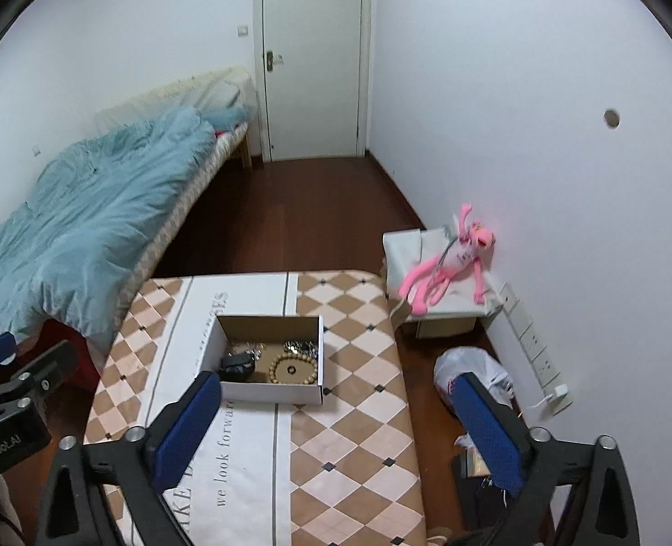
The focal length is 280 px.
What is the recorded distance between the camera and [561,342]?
0.54 m

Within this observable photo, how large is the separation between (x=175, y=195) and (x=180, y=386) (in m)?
0.72

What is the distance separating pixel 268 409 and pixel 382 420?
6.80 inches

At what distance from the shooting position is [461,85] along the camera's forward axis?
84.1 centimetres

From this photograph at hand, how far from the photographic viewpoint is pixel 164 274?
1.25 metres

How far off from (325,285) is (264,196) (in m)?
1.47

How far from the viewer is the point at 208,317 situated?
508 mm

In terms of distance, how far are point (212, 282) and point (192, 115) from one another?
141.0 cm

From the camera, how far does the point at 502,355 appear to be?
0.81 metres

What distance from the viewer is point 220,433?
343 millimetres

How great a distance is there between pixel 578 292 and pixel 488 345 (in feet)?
1.52

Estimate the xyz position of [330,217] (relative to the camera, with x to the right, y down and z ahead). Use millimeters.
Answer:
(-32, -329, 1635)

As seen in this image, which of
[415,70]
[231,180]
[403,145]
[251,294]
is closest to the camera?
[251,294]

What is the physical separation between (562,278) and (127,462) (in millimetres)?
808

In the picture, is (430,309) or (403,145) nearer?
(430,309)

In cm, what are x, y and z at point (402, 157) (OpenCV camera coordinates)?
(41.3, -73.2, 162.7)

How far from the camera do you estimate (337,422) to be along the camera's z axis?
368 mm

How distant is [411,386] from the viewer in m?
0.85

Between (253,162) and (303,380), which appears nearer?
(303,380)

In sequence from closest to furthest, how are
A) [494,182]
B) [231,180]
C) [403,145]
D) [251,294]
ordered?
[251,294]
[494,182]
[403,145]
[231,180]

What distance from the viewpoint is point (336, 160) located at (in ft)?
7.90

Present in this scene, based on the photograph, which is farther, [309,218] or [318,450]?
[309,218]

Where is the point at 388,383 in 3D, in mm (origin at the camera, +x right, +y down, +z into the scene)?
(83, 174, 415)
